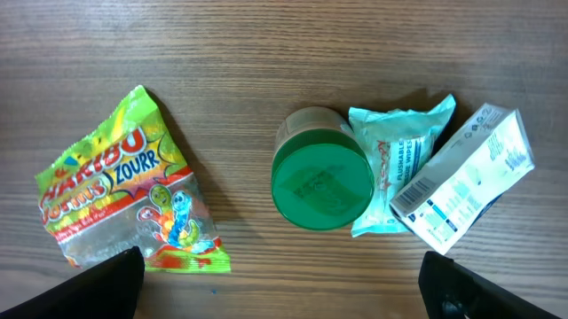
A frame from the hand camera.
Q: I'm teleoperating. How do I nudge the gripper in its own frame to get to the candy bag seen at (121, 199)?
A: 130 millimeters left, then 56 millimeters down, then 124 millimeters forward.
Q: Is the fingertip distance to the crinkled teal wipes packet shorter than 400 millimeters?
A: Yes.
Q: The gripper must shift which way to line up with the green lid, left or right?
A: Right.
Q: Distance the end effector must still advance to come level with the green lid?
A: 89 millimeters.
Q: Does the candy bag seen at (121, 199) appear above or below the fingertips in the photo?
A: Above.
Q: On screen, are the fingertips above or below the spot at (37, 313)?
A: Above.
